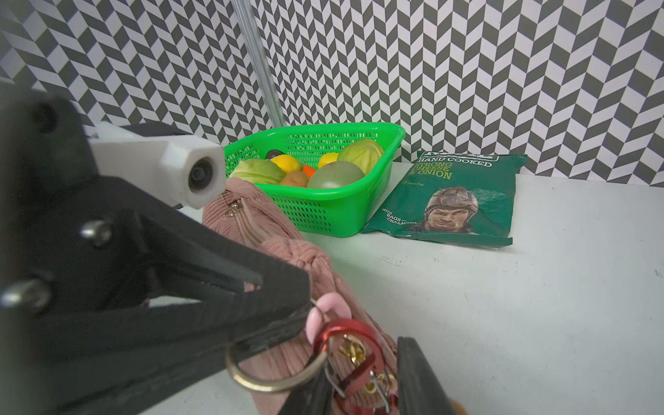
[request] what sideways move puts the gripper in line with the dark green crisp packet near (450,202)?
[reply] Right: 5.5 inches.
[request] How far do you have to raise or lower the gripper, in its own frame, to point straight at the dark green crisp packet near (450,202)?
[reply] Down: 1.6 inches.
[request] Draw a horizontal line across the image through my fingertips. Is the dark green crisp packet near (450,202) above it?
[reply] Yes.
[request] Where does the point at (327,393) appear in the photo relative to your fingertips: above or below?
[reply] Below.
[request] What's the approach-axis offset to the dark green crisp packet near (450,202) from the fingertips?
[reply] About 9.3 inches.
